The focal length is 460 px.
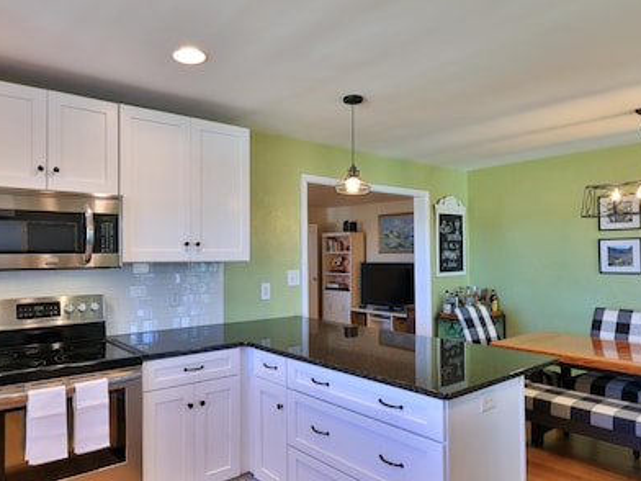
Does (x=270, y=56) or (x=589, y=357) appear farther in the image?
(x=589, y=357)

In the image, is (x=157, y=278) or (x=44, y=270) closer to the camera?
(x=44, y=270)

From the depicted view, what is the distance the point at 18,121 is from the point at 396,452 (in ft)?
7.29

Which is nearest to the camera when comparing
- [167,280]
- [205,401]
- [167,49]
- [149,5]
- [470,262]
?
[149,5]

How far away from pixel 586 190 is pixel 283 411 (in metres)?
3.60

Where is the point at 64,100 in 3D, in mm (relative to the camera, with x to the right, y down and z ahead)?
(-1285, -702, 2161)

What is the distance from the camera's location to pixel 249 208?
304 centimetres

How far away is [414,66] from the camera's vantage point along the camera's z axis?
2334 millimetres

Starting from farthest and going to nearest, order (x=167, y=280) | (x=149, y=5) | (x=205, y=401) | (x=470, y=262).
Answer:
(x=470, y=262) → (x=167, y=280) → (x=205, y=401) → (x=149, y=5)

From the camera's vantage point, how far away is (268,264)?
134 inches

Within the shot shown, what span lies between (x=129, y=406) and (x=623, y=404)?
9.55ft

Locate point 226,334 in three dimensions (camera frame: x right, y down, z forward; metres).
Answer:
(-0.58, 0.57, 2.72)

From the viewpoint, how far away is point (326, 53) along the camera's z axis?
6.95 ft

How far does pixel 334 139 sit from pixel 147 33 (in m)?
2.02

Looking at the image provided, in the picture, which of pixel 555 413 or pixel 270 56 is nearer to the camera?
pixel 270 56

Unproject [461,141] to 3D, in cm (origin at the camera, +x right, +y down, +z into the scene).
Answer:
(111, -80, 394)

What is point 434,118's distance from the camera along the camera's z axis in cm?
324

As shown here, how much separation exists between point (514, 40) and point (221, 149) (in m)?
1.62

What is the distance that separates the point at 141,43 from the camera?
1912 millimetres

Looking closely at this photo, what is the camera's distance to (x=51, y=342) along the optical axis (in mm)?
2275

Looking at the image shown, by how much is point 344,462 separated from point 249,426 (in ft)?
2.38

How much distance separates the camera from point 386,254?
24.2ft

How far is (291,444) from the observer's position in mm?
2296
